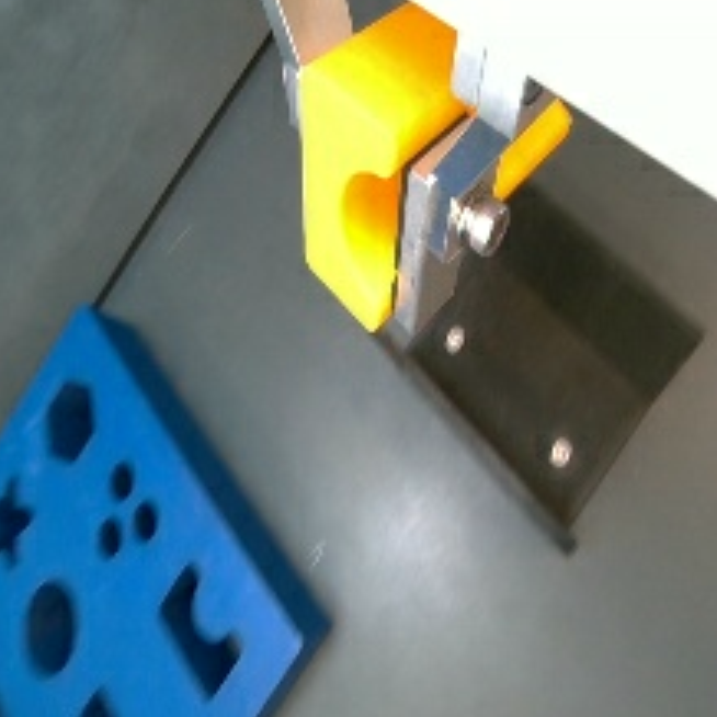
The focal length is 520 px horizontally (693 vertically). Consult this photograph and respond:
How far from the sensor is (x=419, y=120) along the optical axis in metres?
0.114

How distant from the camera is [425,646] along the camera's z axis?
29.8 cm

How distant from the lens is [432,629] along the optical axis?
11.75 inches

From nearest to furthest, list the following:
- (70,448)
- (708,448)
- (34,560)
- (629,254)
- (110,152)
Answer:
1. (708,448)
2. (629,254)
3. (34,560)
4. (70,448)
5. (110,152)

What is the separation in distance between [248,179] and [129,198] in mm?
92

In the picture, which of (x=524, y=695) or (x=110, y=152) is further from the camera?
(x=110, y=152)

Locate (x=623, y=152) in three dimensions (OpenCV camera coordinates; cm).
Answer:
(15.7, -9.2, 30.9)

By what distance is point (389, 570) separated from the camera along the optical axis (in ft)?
1.018

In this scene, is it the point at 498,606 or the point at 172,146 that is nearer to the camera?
the point at 498,606

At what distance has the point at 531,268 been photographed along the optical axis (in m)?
0.300

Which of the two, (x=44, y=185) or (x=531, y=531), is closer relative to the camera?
(x=531, y=531)

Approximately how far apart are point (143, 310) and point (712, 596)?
0.386m

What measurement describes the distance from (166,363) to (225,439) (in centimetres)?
6.8

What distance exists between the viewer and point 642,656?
0.268 m

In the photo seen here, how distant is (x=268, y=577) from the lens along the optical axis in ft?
0.938

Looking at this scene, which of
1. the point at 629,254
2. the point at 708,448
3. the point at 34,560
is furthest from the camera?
the point at 34,560

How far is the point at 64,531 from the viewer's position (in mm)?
321

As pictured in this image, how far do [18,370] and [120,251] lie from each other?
0.106 metres

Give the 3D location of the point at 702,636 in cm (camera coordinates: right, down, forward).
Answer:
(17.3, 10.5, 26.2)

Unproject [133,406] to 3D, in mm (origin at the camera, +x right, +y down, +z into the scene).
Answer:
(-142, 23, 320)

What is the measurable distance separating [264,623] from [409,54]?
9.07 inches

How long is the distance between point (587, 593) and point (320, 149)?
0.793ft

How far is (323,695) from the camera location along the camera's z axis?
1.015 ft
